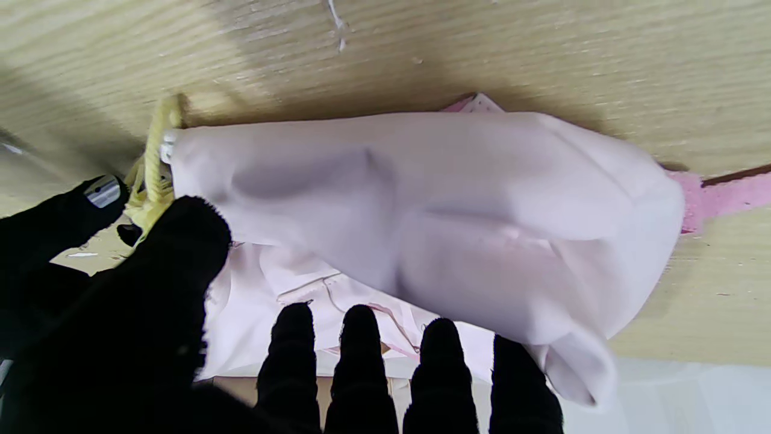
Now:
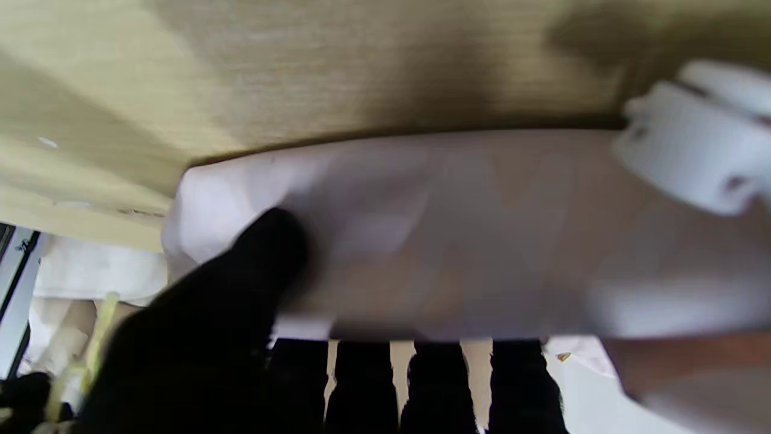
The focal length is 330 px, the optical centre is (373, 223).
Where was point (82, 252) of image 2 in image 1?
hidden
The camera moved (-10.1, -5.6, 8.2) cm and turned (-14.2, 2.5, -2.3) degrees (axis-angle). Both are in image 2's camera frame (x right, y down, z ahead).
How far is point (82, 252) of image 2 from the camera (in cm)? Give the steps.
In image 1: hidden, so can't triangulate
Depth by eye: about 87.1 cm
